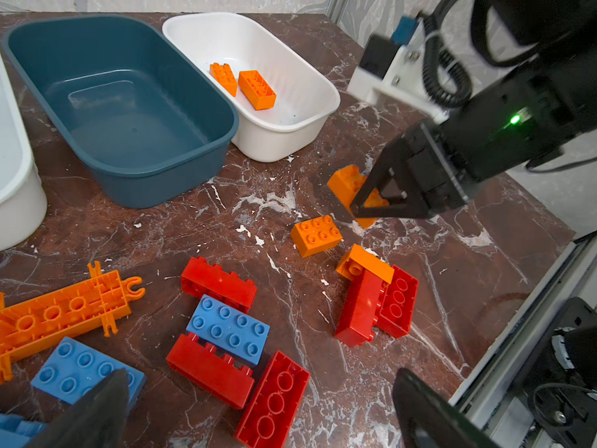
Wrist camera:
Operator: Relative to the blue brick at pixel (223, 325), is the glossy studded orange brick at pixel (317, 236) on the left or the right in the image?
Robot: right
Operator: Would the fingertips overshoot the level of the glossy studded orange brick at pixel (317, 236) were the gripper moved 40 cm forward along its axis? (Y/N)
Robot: Y
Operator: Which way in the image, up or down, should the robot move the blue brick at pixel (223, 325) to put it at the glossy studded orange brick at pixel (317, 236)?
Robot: up
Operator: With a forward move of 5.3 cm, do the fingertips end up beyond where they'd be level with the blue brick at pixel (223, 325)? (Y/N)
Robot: N
